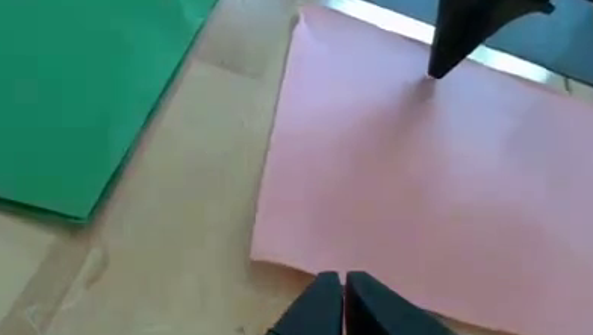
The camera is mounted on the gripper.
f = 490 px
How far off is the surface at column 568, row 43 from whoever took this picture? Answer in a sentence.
The surface at column 568, row 43 sits 45.5 cm from the camera.

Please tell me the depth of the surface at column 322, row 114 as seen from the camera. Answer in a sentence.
The surface at column 322, row 114 is at a depth of 28.2 cm.

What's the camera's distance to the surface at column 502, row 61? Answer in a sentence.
The estimated depth of the surface at column 502, row 61 from the camera is 39.3 cm.

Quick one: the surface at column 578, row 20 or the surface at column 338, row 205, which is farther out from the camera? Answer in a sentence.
As for the surface at column 338, row 205 and the surface at column 578, row 20, the farther away is the surface at column 578, row 20.

